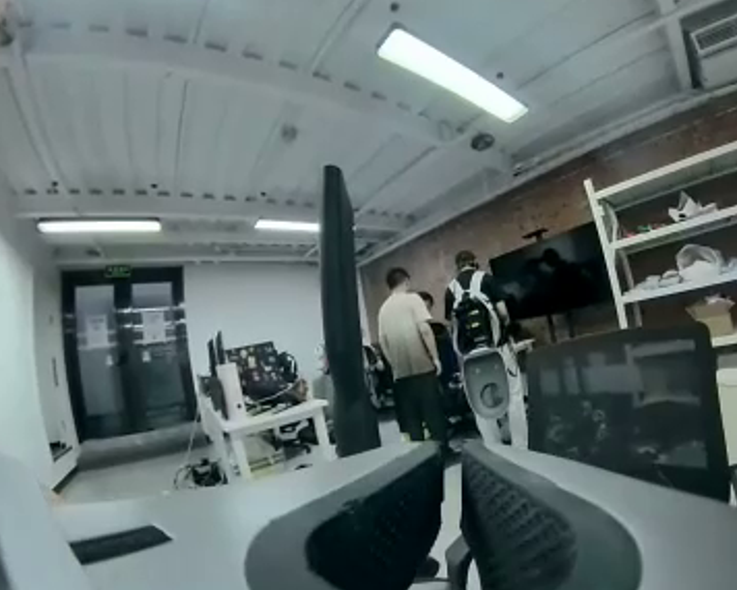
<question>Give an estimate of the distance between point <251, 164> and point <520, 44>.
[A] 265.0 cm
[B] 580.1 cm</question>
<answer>A</answer>
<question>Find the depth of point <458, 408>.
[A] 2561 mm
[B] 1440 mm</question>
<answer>A</answer>
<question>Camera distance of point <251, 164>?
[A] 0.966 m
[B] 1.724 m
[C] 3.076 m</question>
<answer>C</answer>
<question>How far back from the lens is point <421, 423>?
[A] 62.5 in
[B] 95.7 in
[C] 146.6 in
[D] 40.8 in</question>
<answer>B</answer>
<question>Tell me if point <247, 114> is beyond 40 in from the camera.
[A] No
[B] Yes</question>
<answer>B</answer>
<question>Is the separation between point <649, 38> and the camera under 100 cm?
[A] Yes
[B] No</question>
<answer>B</answer>
